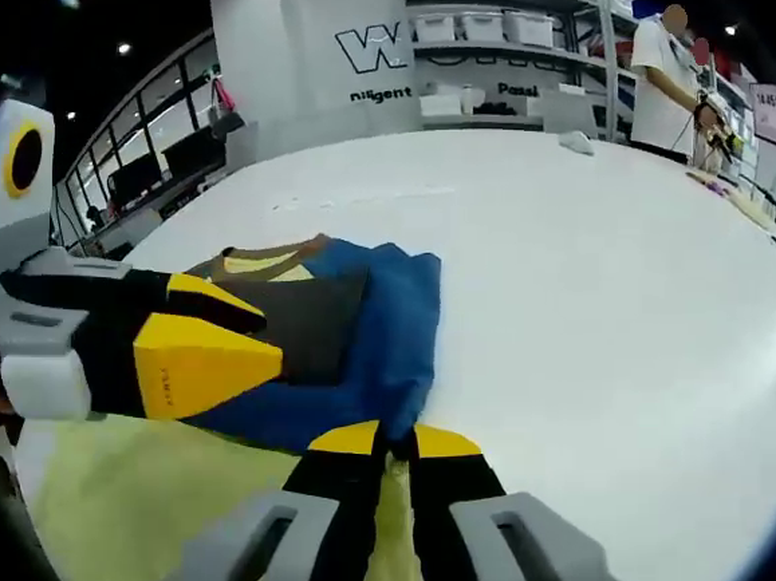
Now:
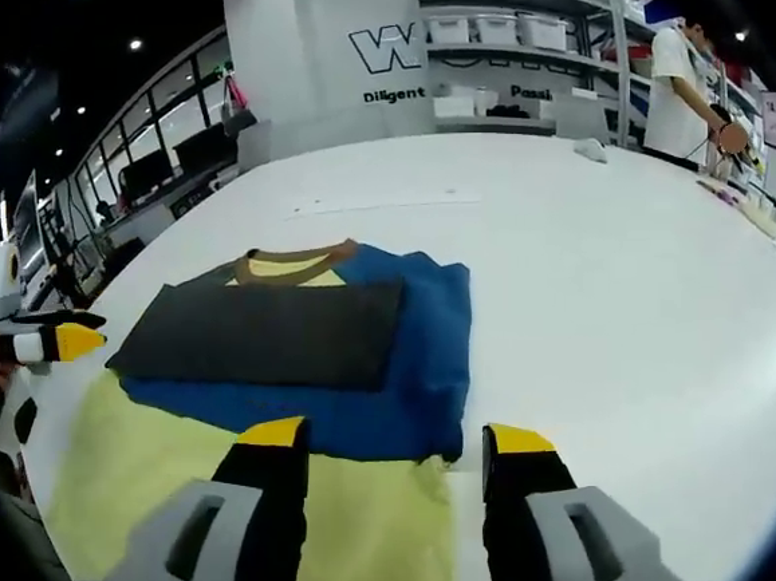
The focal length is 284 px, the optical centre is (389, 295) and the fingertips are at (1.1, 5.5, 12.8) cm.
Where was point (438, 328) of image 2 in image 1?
[401, 319]
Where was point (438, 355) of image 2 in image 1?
[399, 347]
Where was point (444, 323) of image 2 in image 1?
[408, 314]
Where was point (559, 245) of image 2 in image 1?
[539, 235]
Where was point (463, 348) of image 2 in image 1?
[427, 340]
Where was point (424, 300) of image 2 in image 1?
[388, 291]
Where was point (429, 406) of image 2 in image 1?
[387, 401]
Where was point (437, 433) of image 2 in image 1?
[393, 430]
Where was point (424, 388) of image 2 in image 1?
[382, 382]
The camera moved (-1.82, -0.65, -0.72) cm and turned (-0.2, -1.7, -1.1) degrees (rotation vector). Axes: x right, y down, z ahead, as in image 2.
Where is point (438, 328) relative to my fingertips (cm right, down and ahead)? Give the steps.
In image 1: (401, 319)
Lens distortion: small
Without the rotation = (401, 319) rotated by (0.2, 1.7, 1.1) degrees = (409, 318)
Shift in x = 409 − 438 = -29 px
Pixels from centre = 409 − 389 = 20 px
Depth = (focal length × move right − pixels from centre × move ahead) ÷ shift = (284 × (-1.82) − 20 × (-0.72)) ÷ (-29) = (-516.88 − (-14.4)) ÷ (-29) = -502.48 ÷ (-29) = 17.3 cm
Right of the camera = (x − centre x) × depth ÷ focal length = (438 − 389) × 17.3 ÷ 284 = 3.0 cm
Down from the camera = (y − centre y) × depth ÷ focal length = (328 − 295) × 17.3 ÷ 284 = 2.0 cm
From the fingertips = (right, down, depth) − fingertips = (3.0, 2.0, 17.3) − (1.1, 5.5, 12.8) = (1.9, -3.5, 4.5) cm
Between the fingers? no
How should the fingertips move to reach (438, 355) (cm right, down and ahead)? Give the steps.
In image 1: (399, 347)
Lens distortion: small
Without the rotation = (399, 347) rotated by (0.2, 1.7, 1.1) degrees = (406, 346)
Shift in x = 406 − 438 = -32 px
Pixels from centre = 406 − 389 = 17 px
Depth = (focal length × move right − pixels from centre × move ahead) ÷ shift = (284 × (-1.82) − 17 × (-0.72)) ÷ (-32) = (-516.88 − (-12.24)) ÷ (-32) = -504.64 ÷ (-32) = 15.8 cm
Right of the camera = (x − centre x) × depth ÷ focal length = (438 − 389) × 15.8 ÷ 284 = 2.7 cm
Down from the camera = (y − centre y) × depth ÷ focal length = (355 − 295) × 15.8 ÷ 284 = 3.3 cm
From the fingertips = (right, down, depth) − fingertips = (2.7, 3.3, 15.8) − (1.1, 5.5, 12.8) = (1.6, -2.2, 3.0) cm
Between the fingers? no
